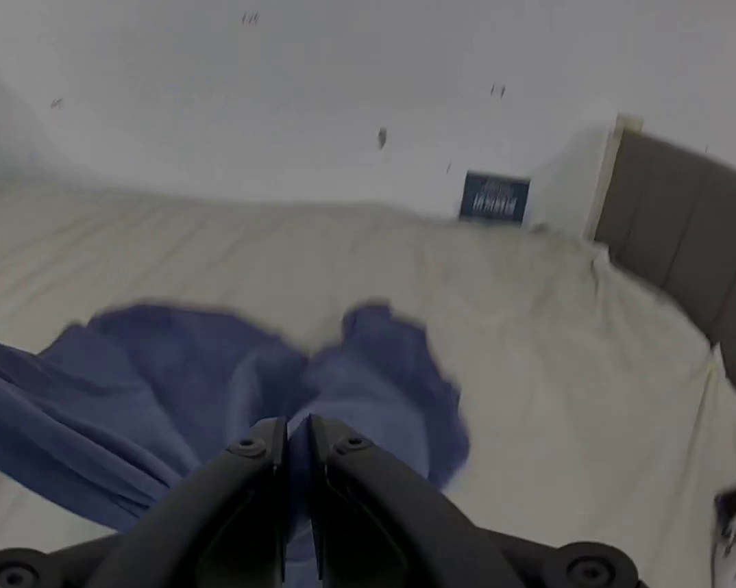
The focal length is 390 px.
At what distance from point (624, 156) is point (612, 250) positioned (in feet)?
0.731

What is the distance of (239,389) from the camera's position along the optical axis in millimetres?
367

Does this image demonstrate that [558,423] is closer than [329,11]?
Yes

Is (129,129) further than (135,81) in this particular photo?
Yes

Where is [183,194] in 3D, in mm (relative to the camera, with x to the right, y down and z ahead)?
(-507, -271, 966)

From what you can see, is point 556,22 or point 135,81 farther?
point 135,81

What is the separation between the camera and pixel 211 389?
374mm

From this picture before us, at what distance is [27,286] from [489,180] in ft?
3.338

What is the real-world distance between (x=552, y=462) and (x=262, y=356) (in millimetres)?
325

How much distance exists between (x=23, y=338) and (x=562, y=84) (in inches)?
46.53

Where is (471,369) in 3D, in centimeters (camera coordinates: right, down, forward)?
(12.6, 9.1, 45.9)

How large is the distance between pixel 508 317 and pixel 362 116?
591 millimetres

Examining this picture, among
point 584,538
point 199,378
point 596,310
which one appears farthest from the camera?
point 596,310

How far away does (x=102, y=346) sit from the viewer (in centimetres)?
38.2

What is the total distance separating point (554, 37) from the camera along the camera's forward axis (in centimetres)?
74.5

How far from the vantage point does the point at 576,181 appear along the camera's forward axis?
0.930 m

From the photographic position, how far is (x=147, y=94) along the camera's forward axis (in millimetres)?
818

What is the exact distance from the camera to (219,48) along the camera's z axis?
76.9 centimetres

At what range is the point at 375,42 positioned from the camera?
77.2cm

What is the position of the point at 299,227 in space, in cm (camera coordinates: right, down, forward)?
(-13.9, -13.5, 77.5)

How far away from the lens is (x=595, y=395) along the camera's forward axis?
425 mm

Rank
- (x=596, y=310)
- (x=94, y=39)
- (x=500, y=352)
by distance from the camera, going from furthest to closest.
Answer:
1. (x=94, y=39)
2. (x=596, y=310)
3. (x=500, y=352)

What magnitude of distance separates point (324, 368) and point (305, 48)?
0.755 m
